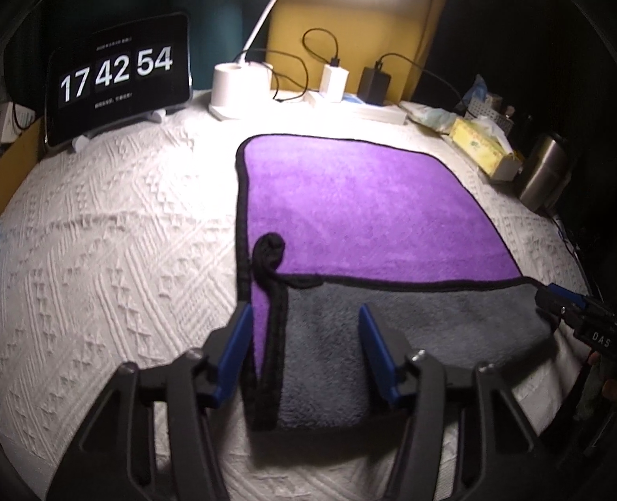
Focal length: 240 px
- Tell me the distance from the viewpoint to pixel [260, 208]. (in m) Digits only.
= 0.189
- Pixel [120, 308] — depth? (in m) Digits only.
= 0.118
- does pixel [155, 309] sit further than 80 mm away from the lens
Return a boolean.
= true
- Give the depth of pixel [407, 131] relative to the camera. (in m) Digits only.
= 0.387
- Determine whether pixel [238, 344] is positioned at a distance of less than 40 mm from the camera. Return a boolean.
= false
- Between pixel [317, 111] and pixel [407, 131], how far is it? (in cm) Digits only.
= 17.4
